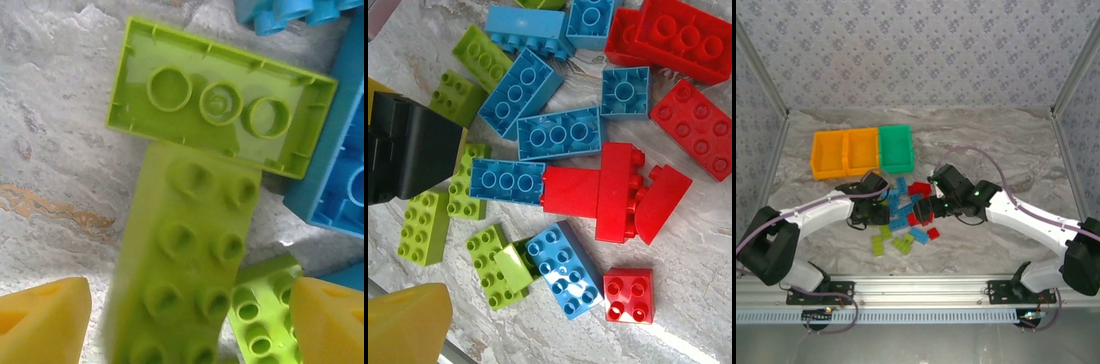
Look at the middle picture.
### Let's figure out how wide the small square red brick near (628, 293) is. In m, please.
Approx. 0.032 meters.

